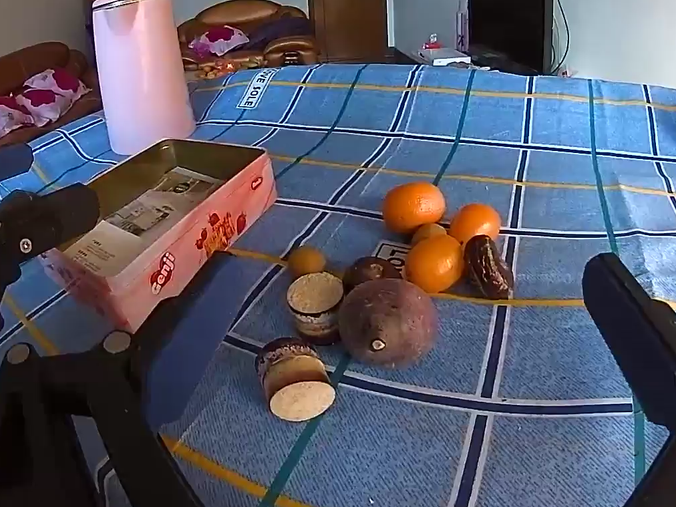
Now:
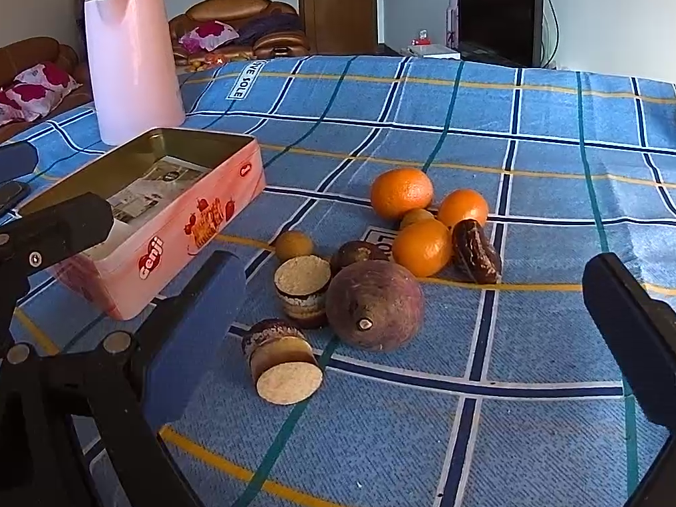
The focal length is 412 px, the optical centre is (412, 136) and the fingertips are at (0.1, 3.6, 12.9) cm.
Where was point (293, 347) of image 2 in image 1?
[306, 366]
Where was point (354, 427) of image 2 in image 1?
[366, 443]
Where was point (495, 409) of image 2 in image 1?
[506, 426]
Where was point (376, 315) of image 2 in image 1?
[388, 335]
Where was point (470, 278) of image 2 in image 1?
[482, 293]
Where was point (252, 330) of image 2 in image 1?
[265, 348]
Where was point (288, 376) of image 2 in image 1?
[301, 394]
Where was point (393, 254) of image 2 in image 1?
[405, 270]
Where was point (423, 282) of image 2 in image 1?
[435, 298]
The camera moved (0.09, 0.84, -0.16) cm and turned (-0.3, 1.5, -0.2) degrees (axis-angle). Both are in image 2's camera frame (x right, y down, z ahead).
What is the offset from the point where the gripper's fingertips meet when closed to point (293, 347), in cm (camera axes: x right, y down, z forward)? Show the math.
Match in image 1: (306, 366)
Lens distortion: too large to triangulate
Depth ~ 16.6 cm
Right of the camera ~ -5.5 cm
Down from the camera ~ 9.7 cm
From the fingertips = (right, down, depth) - fingertips = (-5.5, 9.7, 16.6) - (0.1, 3.6, 12.9) = (-5.6, 6.1, 3.7) cm
Would closing now pinch that exact spot? no
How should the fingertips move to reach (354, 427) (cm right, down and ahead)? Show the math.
Match in image 1: (366, 443)
Lens distortion: too large to triangulate
Depth ~ 15.2 cm
Right of the camera ~ -2.7 cm
Down from the camera ~ 13.2 cm
From the fingertips = (right, down, depth) - fingertips = (-2.7, 13.2, 15.2) - (0.1, 3.6, 12.9) = (-2.8, 9.6, 2.3) cm
Would closing now pinch that exact spot? no
